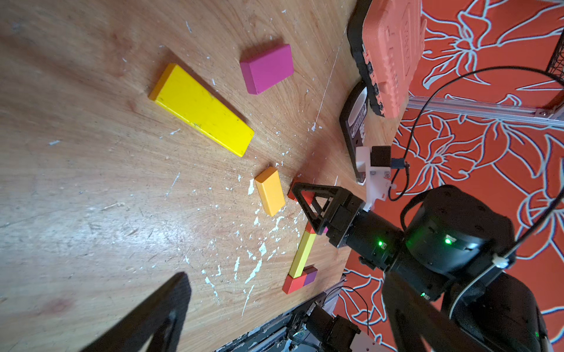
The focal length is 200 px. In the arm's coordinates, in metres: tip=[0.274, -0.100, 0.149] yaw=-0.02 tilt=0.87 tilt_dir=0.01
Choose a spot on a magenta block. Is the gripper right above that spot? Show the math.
Magenta block: at (266, 68)
Where the gripper would land: (169, 188)
Offset right in the image ~ 0.107 m
Offset up in the image ~ 0.087 m
Image right, in the arm's axes = (cos(yaw), sin(yaw)) = (cos(-0.02), sin(-0.02)) = (1.000, -0.020)
Image up, in the arm's axes = (-sin(yaw), cos(yaw)) = (0.020, 1.000)
Move = offset right * image right + offset up * image up = 0.107 * (1.000, -0.020) + 0.087 * (0.020, 1.000) = (0.109, 0.085) m
New position = tip + move = (0.274, -0.100) + (0.109, 0.085) = (0.383, -0.015) m
Length of the move = sqrt(0.109**2 + 0.085**2) = 0.138 m
Lined up (within 0.02 m)? 0.138 >= 0.02, so no
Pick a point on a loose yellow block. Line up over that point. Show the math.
Loose yellow block: at (201, 110)
Where the gripper would land: (169, 188)
Offset right in the image ~ 0.034 m
Offset up in the image ~ 0.060 m
Image right, in the arm's axes = (cos(yaw), sin(yaw)) = (cos(-0.02), sin(-0.02)) = (1.000, -0.020)
Image up, in the arm's axes = (-sin(yaw), cos(yaw)) = (0.020, 1.000)
Move = offset right * image right + offset up * image up = 0.034 * (1.000, -0.020) + 0.060 * (0.020, 1.000) = (0.035, 0.059) m
New position = tip + move = (0.274, -0.100) + (0.035, 0.059) = (0.309, -0.041) m
Length of the move = sqrt(0.035**2 + 0.059**2) = 0.069 m
Lined up to begin with (within 0.02 m)? 0.069 >= 0.02, so no
